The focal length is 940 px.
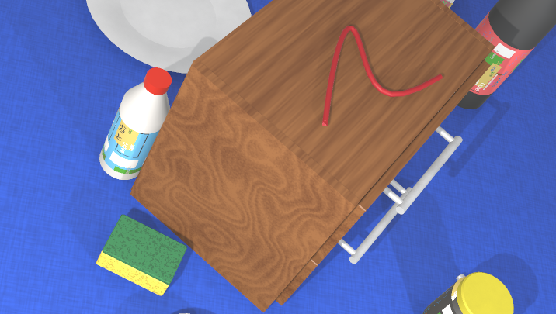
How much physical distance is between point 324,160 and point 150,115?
23.5 cm

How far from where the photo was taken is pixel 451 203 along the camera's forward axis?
1.399 m

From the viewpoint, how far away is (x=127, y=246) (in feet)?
3.658

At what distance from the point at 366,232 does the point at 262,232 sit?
10.39 inches

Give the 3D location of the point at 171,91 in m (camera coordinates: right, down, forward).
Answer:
(-0.149, -0.091, 1.317)

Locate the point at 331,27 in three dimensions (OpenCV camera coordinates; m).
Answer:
(0.064, -0.153, 1.110)

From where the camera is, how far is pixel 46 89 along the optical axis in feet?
4.071

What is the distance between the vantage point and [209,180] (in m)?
1.090

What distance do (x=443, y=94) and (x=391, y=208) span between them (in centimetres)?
20.1

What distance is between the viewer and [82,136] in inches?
48.10

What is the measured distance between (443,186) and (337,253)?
0.236 metres

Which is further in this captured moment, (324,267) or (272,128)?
(324,267)

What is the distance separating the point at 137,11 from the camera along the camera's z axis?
4.494 feet

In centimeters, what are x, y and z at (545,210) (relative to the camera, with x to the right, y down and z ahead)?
(41.8, 8.4, 146.6)

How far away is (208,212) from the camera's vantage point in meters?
1.127

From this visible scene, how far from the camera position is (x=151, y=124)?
43.85 inches

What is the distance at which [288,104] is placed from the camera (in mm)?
1018

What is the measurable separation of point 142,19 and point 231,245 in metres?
0.405

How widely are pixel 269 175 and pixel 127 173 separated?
0.249 meters
